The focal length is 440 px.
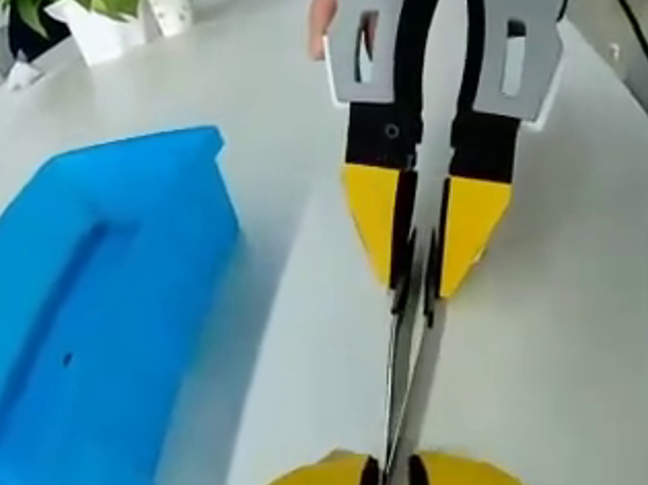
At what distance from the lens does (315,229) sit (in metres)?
0.20

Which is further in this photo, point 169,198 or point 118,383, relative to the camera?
point 169,198

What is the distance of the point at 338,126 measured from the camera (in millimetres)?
266

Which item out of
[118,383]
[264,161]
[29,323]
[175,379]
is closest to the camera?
[118,383]

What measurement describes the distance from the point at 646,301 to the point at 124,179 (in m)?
0.25

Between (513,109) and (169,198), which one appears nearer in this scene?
(513,109)

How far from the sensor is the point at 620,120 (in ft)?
0.74

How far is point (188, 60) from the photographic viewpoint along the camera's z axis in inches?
17.58

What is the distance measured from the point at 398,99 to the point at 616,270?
11.2 centimetres

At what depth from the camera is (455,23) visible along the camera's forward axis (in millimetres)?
388

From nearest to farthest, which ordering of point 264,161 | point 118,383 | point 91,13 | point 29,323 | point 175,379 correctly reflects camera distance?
point 118,383 < point 175,379 < point 29,323 < point 264,161 < point 91,13

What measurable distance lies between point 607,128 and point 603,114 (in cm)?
2.1

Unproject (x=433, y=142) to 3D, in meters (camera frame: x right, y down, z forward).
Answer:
(0.060, -0.057, 0.236)

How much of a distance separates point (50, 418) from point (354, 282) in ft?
0.48

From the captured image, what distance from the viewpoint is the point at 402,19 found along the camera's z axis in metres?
0.13

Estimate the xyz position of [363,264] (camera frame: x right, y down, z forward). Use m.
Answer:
(0.016, 0.009, 0.180)

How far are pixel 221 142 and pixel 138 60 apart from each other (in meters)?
0.43

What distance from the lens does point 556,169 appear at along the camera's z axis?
201 mm

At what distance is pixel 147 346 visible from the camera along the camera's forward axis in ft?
0.45

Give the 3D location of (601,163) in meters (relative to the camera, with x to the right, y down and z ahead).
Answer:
(0.148, -0.045, 0.198)

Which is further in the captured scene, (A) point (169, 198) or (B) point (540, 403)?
(A) point (169, 198)

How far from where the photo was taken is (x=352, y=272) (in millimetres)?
178

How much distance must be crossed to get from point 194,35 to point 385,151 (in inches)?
19.81
